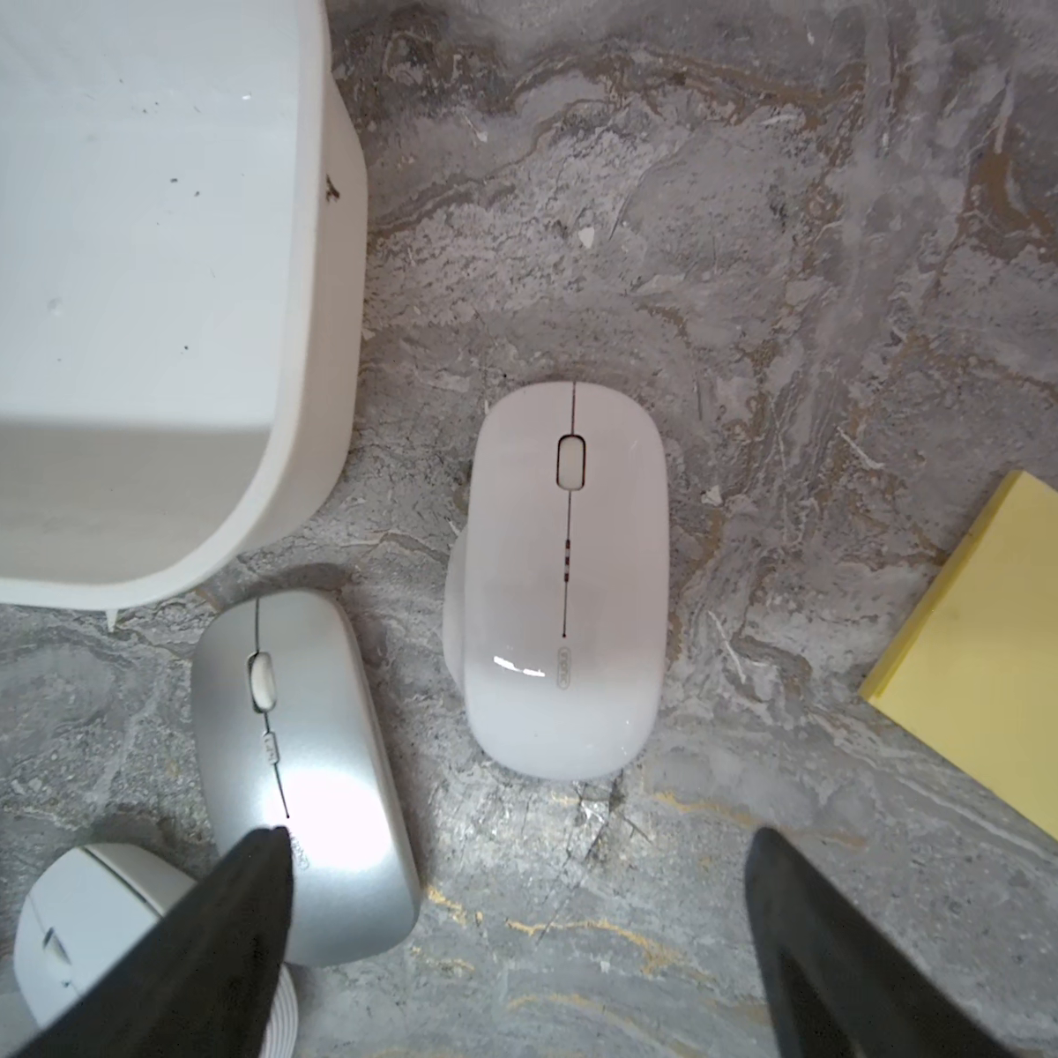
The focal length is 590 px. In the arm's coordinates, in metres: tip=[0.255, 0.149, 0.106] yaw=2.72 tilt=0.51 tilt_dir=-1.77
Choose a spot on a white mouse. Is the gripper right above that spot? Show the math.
White mouse: pixel (555, 619)
Going straight down, the gripper lands at: (553, 726)
Error right in the image ≈ 0.001 m
Error up in the image ≈ 0.028 m
Image right, in the arm's axes = (cos(yaw), sin(yaw)) = (cos(2.72), sin(2.72)) = (-0.912, 0.409)
Image up, in the arm's axes = (-sin(yaw), cos(yaw)) = (-0.409, -0.912)
Move = error right · image right + error up · image up = 0.001 · (-0.912, 0.409) + 0.028 · (-0.409, -0.912) = (-0.012, -0.025) m
Goal = tip + move = (0.255, 0.149) + (-0.012, -0.025) = (0.243, 0.124) m
Distance to move = √((-0.012)² + (-0.025)²) = 0.028 m
Lined up (within 0.02 m)? 0.028 ≥ 0.02, so no
